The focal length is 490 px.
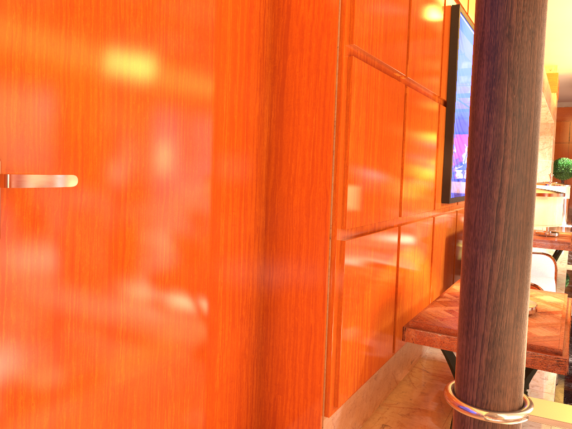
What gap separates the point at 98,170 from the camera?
4.83 feet

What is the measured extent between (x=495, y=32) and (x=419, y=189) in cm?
303

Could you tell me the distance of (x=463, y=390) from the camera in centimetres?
23

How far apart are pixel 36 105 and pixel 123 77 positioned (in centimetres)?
31

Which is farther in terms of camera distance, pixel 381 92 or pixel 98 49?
pixel 381 92

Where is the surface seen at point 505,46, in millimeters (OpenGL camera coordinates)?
(94, 63, -212)

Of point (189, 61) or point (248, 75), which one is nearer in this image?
point (189, 61)

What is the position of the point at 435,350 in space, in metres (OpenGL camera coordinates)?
(1.15, -1.19, -3.78)

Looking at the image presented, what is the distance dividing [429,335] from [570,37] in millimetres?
9851

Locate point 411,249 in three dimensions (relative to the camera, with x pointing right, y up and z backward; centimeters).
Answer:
(78, -34, -307)

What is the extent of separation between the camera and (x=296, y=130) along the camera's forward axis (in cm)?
219

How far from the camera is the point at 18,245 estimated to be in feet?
4.17

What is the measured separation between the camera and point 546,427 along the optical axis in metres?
2.67

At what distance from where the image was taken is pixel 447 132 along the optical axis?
12.0 feet

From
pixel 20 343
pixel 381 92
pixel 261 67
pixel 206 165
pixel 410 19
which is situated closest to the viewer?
pixel 20 343

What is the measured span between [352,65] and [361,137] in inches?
12.8

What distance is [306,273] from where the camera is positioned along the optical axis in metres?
2.18

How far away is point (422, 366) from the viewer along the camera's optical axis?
11.3 feet

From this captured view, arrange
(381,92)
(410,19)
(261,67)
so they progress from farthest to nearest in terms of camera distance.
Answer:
(410,19) > (381,92) > (261,67)

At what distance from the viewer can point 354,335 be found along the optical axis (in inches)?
91.7

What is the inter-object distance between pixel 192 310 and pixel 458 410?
1.74m

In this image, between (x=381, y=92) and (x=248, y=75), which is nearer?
(x=248, y=75)

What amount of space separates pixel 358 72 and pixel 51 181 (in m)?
1.41
